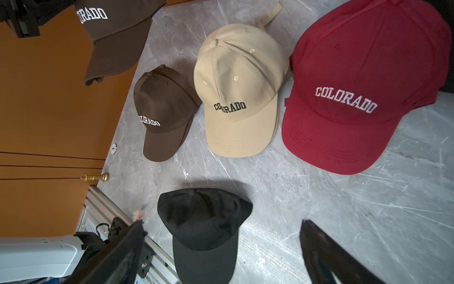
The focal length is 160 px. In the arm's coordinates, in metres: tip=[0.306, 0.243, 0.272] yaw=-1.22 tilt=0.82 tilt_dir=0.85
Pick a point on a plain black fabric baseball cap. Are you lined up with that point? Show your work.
Plain black fabric baseball cap: at (202, 215)
Going straight down, the gripper lands at: (281, 195)
Offset right in the image: about -0.139 m
Offset up in the image: about -0.036 m
Image right, in the arm's axes = (cos(yaw), sin(yaw)) = (cos(-1.22), sin(-1.22)) = (0.344, -0.939)
Image up, in the arm's axes = (-sin(yaw), cos(yaw)) = (0.939, 0.344)
Move = offset right * image right + offset up * image up = -0.139 * (0.344, -0.939) + (-0.036) * (0.939, 0.344) = (-0.082, 0.118) m
Goal = tip + move = (0.306, 0.243) + (-0.082, 0.118) = (0.224, 0.361) m
Length of the move = sqrt((-0.082)^2 + 0.118^2) = 0.144 m
Lined up (within 0.02 m)? 0.144 >= 0.02, so no
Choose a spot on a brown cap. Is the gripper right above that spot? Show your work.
Brown cap: at (168, 102)
Going straight down, the gripper lands at: (281, 195)
Offset right in the image: about -0.235 m
Offset up in the image: about 0.197 m
Image right, in the arm's axes = (cos(yaw), sin(yaw)) = (cos(-1.22), sin(-1.22)) = (0.344, -0.939)
Image up, in the arm's axes = (-sin(yaw), cos(yaw)) = (0.939, 0.344)
Move = offset right * image right + offset up * image up = -0.235 * (0.344, -0.939) + 0.197 * (0.939, 0.344) = (0.104, 0.288) m
Goal = tip + move = (0.306, 0.243) + (0.104, 0.288) = (0.410, 0.531) m
Length of the move = sqrt(0.104^2 + 0.288^2) = 0.306 m
Lined up (within 0.02 m)? 0.306 >= 0.02, so no
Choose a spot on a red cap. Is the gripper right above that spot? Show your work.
Red cap: at (369, 58)
Going straight down, the gripper lands at: (281, 195)
Offset right in the image: about 0.130 m
Offset up in the image: about 0.164 m
Image right, in the arm's axes = (cos(yaw), sin(yaw)) = (cos(-1.22), sin(-1.22)) = (0.344, -0.939)
Image up, in the arm's axes = (-sin(yaw), cos(yaw)) = (0.939, 0.344)
Move = offset right * image right + offset up * image up = 0.130 * (0.344, -0.939) + 0.164 * (0.939, 0.344) = (0.199, -0.066) m
Goal = tip + move = (0.306, 0.243) + (0.199, -0.066) = (0.505, 0.177) m
Length of the move = sqrt(0.199^2 + (-0.066)^2) = 0.210 m
Lined up (within 0.02 m)? 0.210 >= 0.02, so no
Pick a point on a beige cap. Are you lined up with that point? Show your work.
Beige cap: at (242, 66)
Going straight down, the gripper lands at: (281, 195)
Offset right in the image: about -0.039 m
Offset up in the image: about 0.214 m
Image right, in the arm's axes = (cos(yaw), sin(yaw)) = (cos(-1.22), sin(-1.22)) = (0.344, -0.939)
Image up, in the arm's axes = (-sin(yaw), cos(yaw)) = (0.939, 0.344)
Move = offset right * image right + offset up * image up = -0.039 * (0.344, -0.939) + 0.214 * (0.939, 0.344) = (0.188, 0.110) m
Goal = tip + move = (0.306, 0.243) + (0.188, 0.110) = (0.494, 0.353) m
Length of the move = sqrt(0.188^2 + 0.110^2) = 0.218 m
Lined up (within 0.02 m)? 0.218 >= 0.02, so no
